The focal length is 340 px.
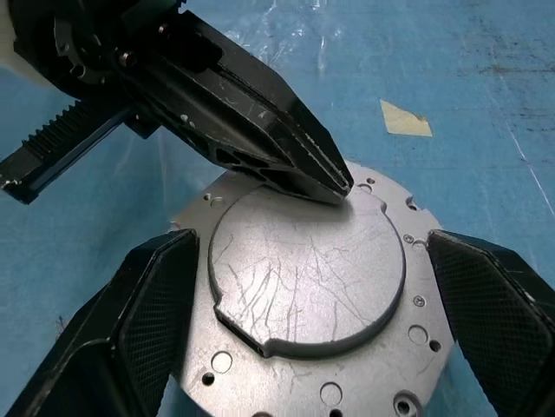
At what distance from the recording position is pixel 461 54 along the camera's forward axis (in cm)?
22.7

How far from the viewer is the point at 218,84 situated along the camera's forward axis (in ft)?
0.31

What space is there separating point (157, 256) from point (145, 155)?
4.48 inches

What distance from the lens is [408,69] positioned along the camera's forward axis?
0.713ft

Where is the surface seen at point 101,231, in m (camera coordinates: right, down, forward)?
(-0.077, 0.009, 0.151)

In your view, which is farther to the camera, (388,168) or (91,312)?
(388,168)

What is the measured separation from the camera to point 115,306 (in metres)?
0.06

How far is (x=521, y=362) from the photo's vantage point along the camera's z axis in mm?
63

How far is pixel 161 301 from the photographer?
0.241 ft

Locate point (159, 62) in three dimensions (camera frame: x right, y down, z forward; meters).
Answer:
(-0.033, -0.042, 0.097)

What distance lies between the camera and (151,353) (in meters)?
0.07

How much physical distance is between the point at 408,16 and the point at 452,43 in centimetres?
4.2

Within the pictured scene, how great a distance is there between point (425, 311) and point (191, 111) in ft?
0.27

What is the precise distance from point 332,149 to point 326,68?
5.48 inches

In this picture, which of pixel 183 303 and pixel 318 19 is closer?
pixel 183 303

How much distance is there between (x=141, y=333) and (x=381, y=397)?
0.175ft

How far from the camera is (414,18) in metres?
0.25

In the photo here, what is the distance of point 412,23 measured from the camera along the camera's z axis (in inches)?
9.75

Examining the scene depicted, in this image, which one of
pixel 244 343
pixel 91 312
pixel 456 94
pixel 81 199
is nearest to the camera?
pixel 91 312

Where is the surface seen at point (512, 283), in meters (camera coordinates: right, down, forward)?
(0.047, 0.014, 0.067)

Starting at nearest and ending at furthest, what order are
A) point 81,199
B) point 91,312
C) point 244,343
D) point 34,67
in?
point 91,312
point 244,343
point 34,67
point 81,199

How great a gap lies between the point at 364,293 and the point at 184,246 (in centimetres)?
4.8
